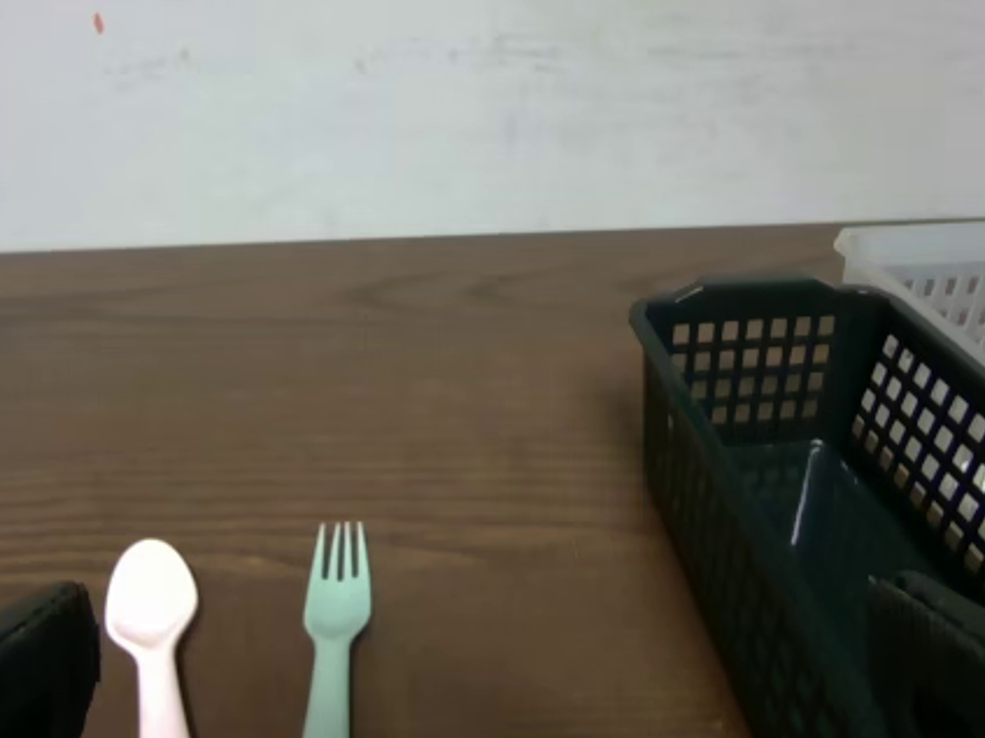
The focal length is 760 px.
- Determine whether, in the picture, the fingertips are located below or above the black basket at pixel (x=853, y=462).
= below
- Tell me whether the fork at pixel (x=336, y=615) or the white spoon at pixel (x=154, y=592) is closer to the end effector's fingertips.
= fork
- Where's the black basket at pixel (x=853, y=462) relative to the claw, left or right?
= right
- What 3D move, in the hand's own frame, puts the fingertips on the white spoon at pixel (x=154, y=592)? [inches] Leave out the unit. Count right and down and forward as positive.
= -5.5, 5.8, 6.1
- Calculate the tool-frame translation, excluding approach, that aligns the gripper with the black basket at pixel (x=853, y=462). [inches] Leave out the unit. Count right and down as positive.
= 6.7, 5.5
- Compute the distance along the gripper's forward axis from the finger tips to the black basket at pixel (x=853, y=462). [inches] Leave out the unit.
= 9.2
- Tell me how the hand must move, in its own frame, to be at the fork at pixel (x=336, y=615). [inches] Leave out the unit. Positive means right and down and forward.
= -2.5, 5.9, 5.7
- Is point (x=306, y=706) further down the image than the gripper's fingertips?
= yes
